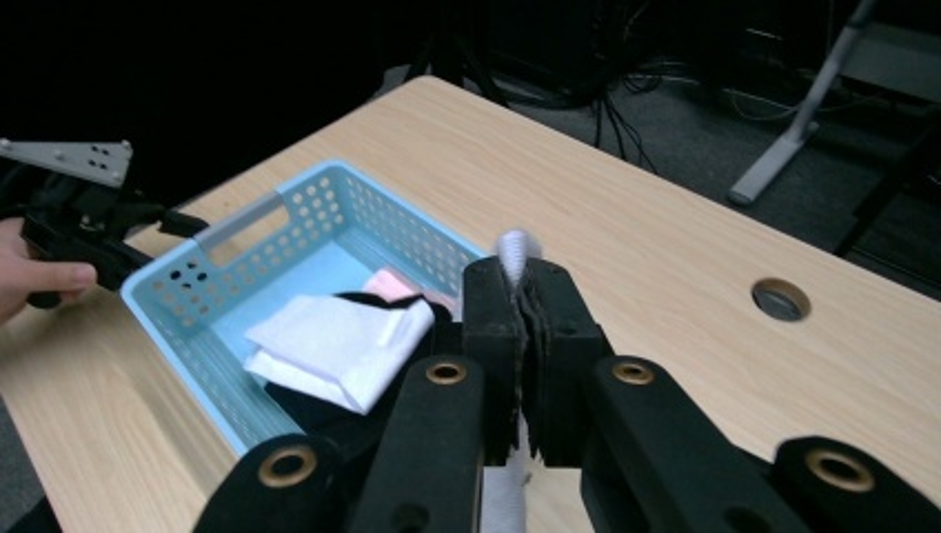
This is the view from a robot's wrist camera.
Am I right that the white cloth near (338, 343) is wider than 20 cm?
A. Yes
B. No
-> B
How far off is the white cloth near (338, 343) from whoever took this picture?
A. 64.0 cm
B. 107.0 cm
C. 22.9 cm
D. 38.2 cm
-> D
